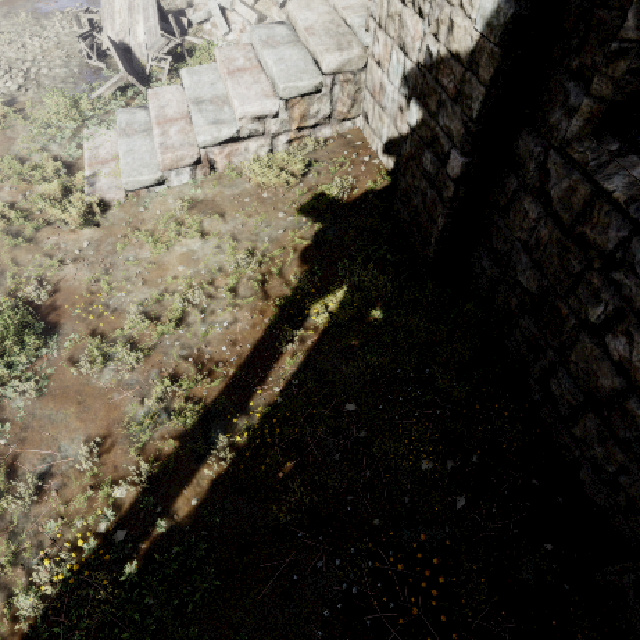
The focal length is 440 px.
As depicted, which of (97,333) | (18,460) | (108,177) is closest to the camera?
(18,460)

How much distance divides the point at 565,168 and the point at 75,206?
7.31m

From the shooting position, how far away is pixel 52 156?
28.1 ft

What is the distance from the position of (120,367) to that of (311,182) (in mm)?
4339

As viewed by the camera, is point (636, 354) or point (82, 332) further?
point (82, 332)

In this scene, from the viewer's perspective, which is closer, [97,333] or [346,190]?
[97,333]

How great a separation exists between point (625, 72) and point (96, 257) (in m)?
7.17

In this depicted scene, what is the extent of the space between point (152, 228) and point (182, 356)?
2728mm

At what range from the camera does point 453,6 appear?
4581mm

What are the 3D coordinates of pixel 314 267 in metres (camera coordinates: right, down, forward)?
(-0.12, -0.74, 6.52)

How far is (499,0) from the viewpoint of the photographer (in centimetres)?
392

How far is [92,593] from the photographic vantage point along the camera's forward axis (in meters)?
4.18

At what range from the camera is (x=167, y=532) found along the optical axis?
15.1 ft

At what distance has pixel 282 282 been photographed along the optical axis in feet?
21.4

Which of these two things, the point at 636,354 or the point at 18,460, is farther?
the point at 18,460

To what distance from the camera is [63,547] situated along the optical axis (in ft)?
14.8

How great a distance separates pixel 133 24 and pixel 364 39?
6.86m

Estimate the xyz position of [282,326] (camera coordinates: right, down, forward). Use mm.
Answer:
(-549, 114, 6062)

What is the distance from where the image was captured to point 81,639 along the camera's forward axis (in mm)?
3966

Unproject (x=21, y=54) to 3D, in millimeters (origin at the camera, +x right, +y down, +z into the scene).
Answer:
(-7664, -6728, 11126)

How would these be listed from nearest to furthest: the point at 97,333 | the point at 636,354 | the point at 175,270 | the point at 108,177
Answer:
the point at 636,354 < the point at 97,333 < the point at 175,270 < the point at 108,177

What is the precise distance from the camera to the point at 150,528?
182 inches

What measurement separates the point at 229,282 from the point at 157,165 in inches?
116
